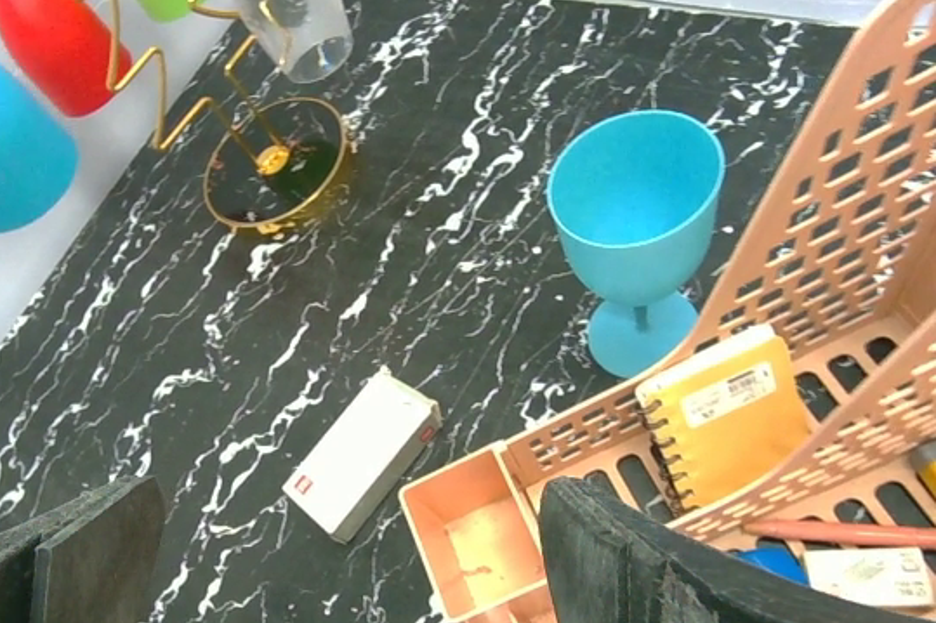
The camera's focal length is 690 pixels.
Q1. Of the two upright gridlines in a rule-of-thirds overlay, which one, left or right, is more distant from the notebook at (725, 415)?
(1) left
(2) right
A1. (1) left

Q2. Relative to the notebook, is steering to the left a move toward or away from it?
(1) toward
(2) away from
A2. (2) away from

